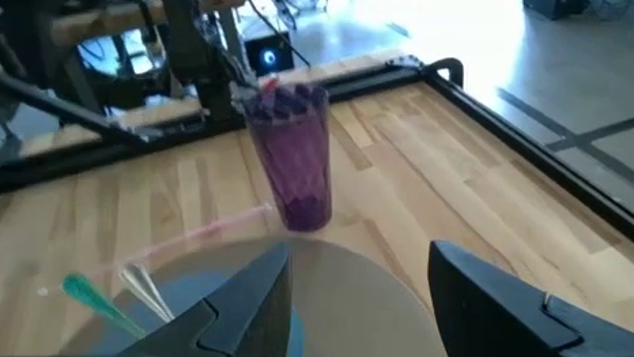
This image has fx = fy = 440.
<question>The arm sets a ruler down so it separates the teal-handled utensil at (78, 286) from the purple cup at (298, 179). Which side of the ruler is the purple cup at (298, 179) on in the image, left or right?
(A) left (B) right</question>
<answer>B</answer>
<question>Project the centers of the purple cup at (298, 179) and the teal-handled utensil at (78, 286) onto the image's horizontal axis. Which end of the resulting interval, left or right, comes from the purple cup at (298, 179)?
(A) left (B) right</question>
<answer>B</answer>
